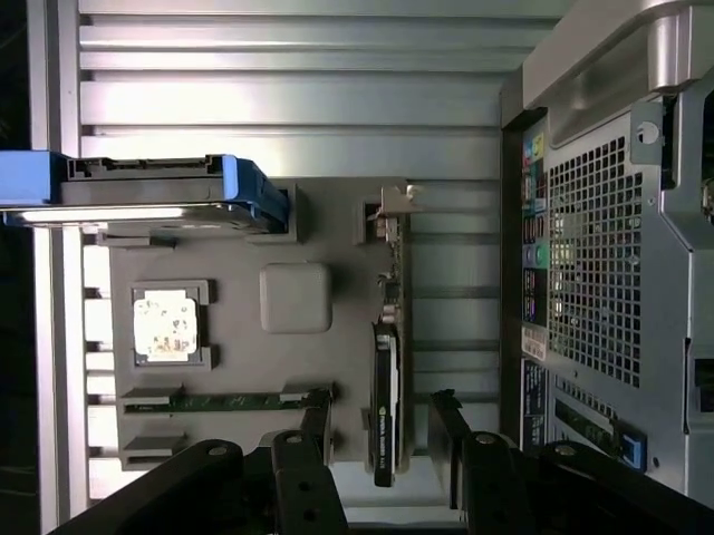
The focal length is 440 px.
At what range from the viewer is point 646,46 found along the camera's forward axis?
171 mm

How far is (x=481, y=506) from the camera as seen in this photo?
78mm

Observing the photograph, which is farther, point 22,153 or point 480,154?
point 480,154

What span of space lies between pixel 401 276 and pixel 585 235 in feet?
0.32

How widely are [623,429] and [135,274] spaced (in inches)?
12.38

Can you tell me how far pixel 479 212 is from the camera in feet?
1.07

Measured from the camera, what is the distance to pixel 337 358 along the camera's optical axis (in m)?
0.32

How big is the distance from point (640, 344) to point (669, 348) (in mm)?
17

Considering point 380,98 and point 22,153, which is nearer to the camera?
point 22,153

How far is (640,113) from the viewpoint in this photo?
172 millimetres

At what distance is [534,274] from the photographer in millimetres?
290

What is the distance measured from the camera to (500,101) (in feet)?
1.03

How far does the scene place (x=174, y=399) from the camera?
307 mm

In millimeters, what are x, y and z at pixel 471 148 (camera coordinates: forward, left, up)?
(323, -85, 92)

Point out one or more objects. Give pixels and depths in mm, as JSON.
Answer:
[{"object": "hard drive", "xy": [146, 192], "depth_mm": 169}, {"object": "slatted metal desk", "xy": [301, 100], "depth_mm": 321}, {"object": "gpu", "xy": [384, 402], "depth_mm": 247}, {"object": "computer case", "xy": [592, 256], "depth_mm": 225}, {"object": "grey holder tray", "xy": [241, 368], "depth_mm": 324}, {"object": "narrow green board", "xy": [222, 399], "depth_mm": 311}]

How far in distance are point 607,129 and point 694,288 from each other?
0.292 ft

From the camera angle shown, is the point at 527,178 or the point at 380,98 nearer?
the point at 527,178

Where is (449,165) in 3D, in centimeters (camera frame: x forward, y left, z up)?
(32.4, -6.9, 7.9)
